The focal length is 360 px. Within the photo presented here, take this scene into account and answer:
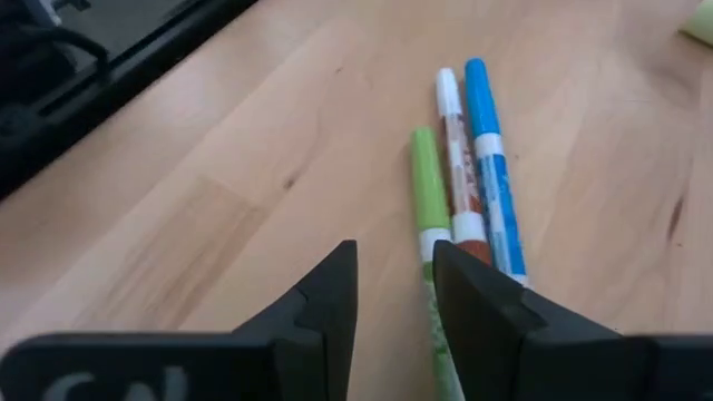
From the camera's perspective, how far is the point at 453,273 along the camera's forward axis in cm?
8.4

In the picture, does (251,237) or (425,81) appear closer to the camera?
(251,237)

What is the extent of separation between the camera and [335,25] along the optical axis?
0.22 metres

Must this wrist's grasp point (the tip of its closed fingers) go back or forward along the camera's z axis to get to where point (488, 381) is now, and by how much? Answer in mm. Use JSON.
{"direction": "back", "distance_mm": 40}

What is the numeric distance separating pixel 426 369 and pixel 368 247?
1.83 inches

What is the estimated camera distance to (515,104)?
19.1cm

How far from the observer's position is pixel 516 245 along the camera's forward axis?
0.13 meters

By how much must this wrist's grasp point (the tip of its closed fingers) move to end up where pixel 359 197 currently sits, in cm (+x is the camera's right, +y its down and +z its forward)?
(-0.9, -2.0, 4.4)

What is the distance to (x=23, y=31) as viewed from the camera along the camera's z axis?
147 mm

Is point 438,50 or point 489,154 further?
point 438,50

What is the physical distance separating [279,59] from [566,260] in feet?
0.56

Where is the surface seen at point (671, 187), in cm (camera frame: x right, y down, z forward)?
(15.2, -0.7, 17.2)

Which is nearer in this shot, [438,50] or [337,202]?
[337,202]

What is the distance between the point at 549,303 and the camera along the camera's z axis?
67 mm

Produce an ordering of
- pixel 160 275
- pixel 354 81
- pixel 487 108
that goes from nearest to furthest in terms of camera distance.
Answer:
pixel 160 275 → pixel 487 108 → pixel 354 81

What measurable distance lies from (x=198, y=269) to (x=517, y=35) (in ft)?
0.74

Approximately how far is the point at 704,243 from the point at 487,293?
0.503ft

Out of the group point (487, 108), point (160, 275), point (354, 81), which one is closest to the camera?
point (160, 275)

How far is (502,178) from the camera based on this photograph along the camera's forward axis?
0.466ft

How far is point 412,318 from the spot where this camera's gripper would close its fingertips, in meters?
0.03

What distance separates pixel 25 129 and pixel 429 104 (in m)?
0.18

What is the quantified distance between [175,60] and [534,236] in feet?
0.64

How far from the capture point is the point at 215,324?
4.74 inches

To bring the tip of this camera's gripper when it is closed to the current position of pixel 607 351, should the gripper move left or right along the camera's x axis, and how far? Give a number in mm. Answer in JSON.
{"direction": "right", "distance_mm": 18}

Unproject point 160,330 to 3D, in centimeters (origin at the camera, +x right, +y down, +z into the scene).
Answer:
(-6.4, 4.3, 11.9)

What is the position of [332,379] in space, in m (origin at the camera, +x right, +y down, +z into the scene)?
(-0.004, 0.036, 0.073)

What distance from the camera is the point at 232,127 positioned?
17.2cm
